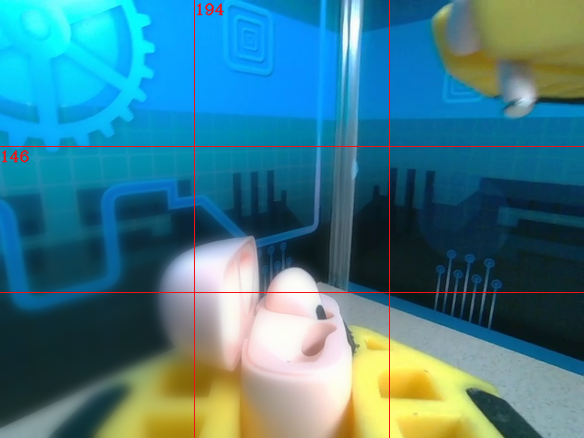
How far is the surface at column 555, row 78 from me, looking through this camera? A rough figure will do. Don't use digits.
three inches
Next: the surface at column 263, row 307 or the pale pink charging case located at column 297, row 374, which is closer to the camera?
the pale pink charging case located at column 297, row 374
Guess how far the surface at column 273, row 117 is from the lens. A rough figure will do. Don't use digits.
twenty-eight inches
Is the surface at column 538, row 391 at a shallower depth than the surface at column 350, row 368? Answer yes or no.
no
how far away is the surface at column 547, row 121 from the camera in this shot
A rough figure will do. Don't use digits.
twenty-three inches
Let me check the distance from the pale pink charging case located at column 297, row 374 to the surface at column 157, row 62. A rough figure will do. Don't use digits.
twenty-three inches
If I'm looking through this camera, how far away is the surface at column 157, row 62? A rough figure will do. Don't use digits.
twenty-one inches
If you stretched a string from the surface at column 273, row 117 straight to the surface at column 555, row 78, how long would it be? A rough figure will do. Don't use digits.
twenty-six inches
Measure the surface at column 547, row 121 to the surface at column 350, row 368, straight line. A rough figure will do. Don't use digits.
twenty-eight inches
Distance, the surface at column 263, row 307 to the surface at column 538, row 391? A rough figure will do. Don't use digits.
twenty-five inches
